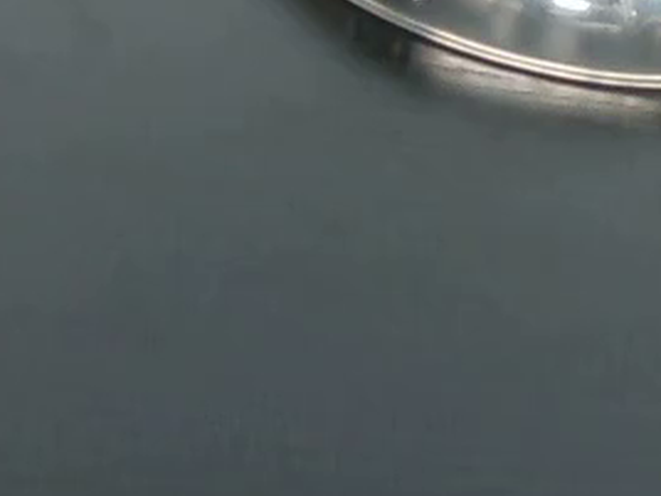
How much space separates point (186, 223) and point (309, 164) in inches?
1.51

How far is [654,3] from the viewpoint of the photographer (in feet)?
1.31

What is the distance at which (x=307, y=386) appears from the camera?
0.30 meters

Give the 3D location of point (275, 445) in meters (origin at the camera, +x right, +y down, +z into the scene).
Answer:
(-0.011, 0.038, 0.287)

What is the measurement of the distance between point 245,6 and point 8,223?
109 mm

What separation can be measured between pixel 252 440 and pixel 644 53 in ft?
0.59

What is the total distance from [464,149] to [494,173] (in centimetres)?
1.1

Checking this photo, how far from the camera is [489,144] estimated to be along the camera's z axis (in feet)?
1.22

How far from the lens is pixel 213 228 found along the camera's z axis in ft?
1.09

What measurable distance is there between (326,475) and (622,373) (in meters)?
0.07

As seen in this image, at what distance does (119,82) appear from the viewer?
365mm

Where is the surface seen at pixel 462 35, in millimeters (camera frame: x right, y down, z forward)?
(36, -58, 406)

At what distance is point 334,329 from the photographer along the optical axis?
0.31m

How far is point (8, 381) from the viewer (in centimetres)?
28.8

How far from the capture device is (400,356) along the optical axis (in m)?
0.31

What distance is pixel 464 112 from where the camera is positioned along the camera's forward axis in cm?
38.0

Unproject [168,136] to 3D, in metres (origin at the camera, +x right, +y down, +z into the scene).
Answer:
(-0.038, -0.026, 0.352)

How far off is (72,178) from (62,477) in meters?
0.09
